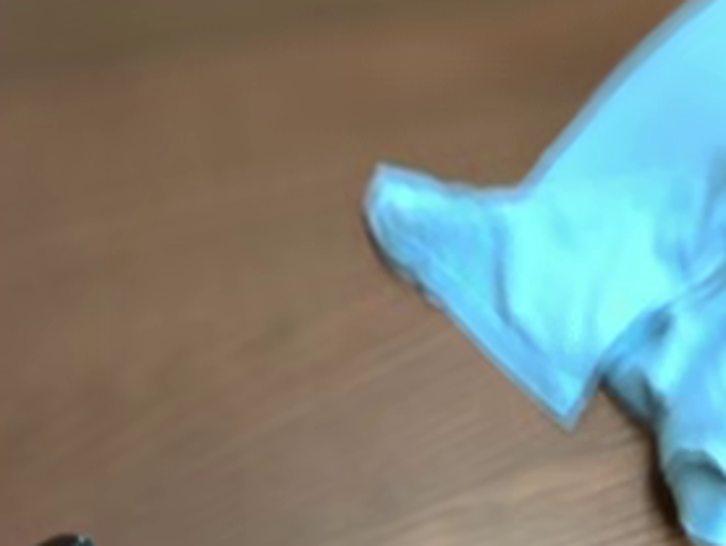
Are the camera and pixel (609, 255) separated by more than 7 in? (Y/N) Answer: Y
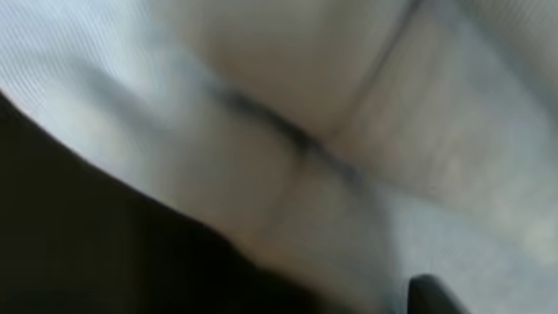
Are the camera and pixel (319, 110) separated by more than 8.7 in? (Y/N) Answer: N
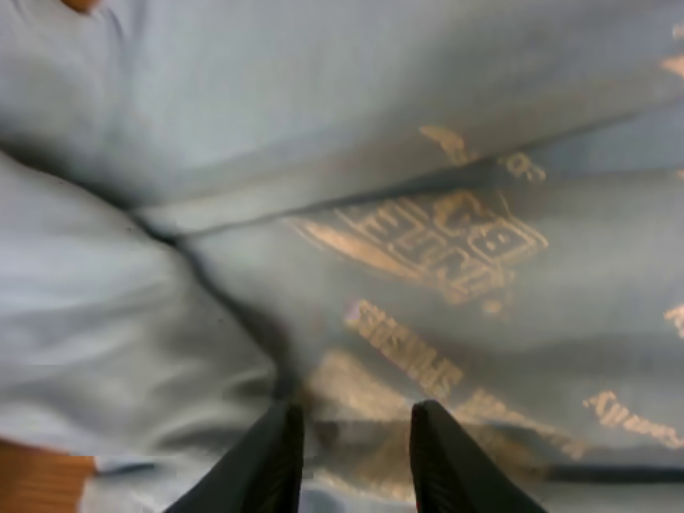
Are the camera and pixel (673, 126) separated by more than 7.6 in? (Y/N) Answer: N
